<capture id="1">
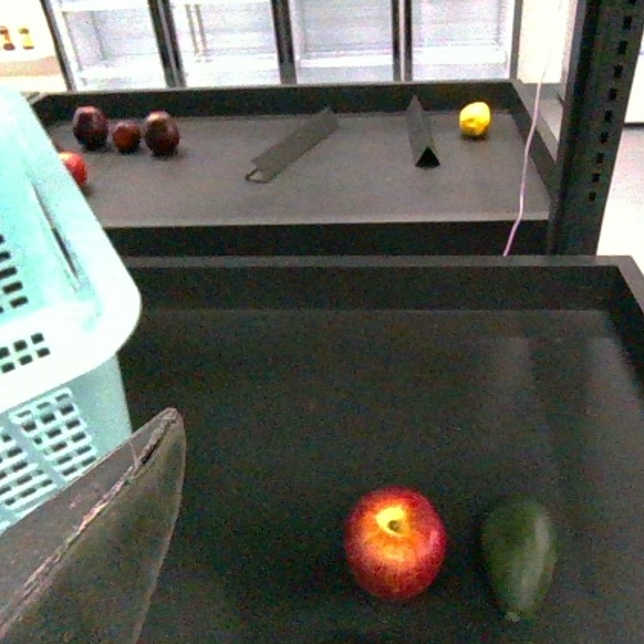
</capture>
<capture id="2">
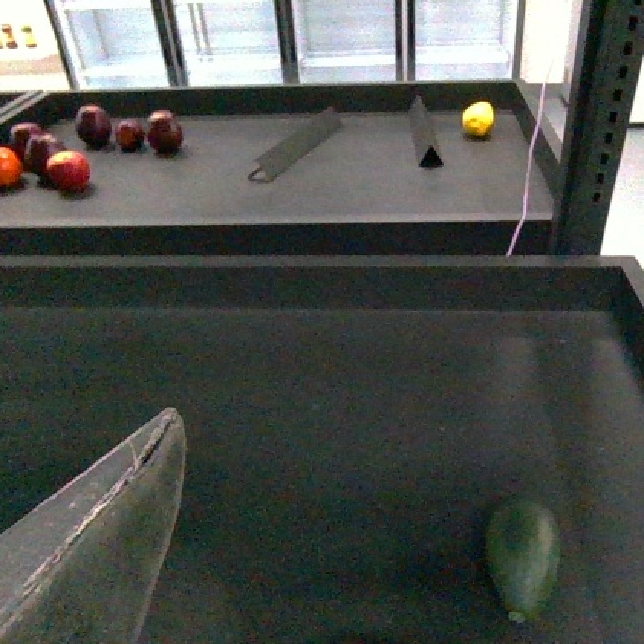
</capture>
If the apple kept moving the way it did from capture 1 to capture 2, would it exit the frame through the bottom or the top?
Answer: the top
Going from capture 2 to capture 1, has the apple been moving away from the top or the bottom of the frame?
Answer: the top
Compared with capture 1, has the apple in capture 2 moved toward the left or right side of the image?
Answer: left
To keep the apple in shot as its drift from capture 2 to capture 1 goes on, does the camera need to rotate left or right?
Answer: right
